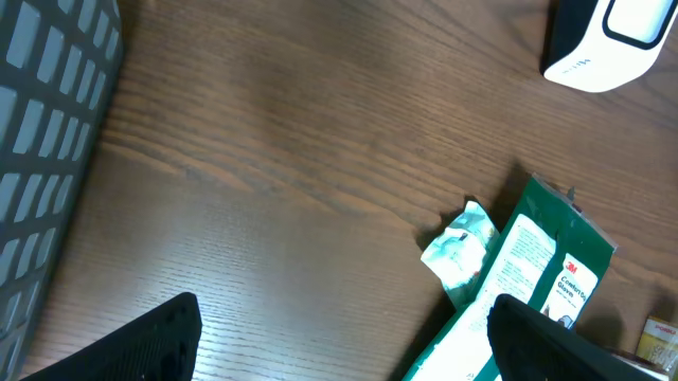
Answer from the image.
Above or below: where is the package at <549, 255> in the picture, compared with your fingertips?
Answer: Above.
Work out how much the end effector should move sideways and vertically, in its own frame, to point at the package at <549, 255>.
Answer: 0.200 m to the right and 0.127 m down.
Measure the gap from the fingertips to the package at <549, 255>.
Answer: About 0.307 m.
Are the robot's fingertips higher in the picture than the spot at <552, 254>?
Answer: No.
